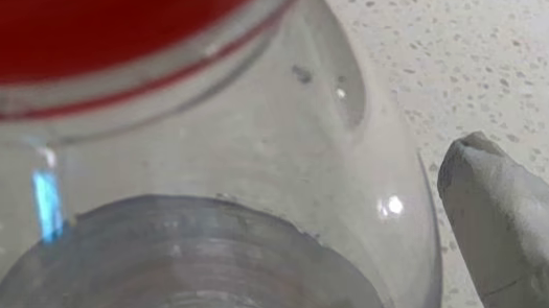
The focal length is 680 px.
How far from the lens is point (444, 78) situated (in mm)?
308

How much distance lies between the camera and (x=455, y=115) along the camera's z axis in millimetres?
295

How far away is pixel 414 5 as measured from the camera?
1.110 ft

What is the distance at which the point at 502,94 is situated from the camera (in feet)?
0.994

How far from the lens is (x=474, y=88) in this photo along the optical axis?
0.305m
